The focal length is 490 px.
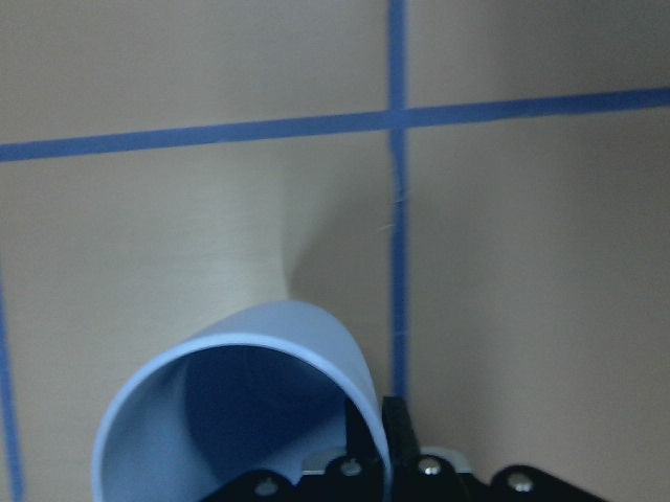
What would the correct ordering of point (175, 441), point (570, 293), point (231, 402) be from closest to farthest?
1. point (175, 441)
2. point (231, 402)
3. point (570, 293)

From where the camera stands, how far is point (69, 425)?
287 mm

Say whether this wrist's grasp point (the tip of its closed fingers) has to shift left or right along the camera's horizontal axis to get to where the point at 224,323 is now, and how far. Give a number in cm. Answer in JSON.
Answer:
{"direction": "left", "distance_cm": 5.6}

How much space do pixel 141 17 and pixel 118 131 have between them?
0.059 m

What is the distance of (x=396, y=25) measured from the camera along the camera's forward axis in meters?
0.239

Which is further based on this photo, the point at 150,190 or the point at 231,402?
the point at 150,190

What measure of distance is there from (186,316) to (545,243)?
0.648 ft

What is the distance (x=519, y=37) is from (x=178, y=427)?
23.3 centimetres

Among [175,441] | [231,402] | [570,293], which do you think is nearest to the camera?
[175,441]

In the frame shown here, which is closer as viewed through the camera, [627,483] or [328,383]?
[328,383]

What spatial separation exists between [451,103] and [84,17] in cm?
19.4

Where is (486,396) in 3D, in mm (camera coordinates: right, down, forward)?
(82, 79, 267)

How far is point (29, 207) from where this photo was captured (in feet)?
0.880

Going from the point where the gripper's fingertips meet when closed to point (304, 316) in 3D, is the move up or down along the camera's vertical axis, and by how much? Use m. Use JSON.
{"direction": "up", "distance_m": 0.030}

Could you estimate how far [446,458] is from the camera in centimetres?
12.4

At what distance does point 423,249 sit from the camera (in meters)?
0.256

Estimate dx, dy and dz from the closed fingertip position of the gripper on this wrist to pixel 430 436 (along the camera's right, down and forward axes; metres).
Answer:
(0.040, 0.046, 0.112)

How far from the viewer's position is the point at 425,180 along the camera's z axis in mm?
250

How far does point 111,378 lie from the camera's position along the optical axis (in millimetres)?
281

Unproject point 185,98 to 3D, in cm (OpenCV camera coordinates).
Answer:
(-7.9, -8.0, 25.2)

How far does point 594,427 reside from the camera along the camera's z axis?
0.265 m

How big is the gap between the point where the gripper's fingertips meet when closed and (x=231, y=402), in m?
0.091

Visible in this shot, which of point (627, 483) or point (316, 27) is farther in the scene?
point (627, 483)

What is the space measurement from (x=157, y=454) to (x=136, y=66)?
191 mm

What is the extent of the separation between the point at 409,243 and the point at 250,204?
8.7 cm

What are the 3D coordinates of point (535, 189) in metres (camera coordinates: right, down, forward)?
(0.101, -0.032, 0.247)

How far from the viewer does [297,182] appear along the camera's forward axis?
0.255 m
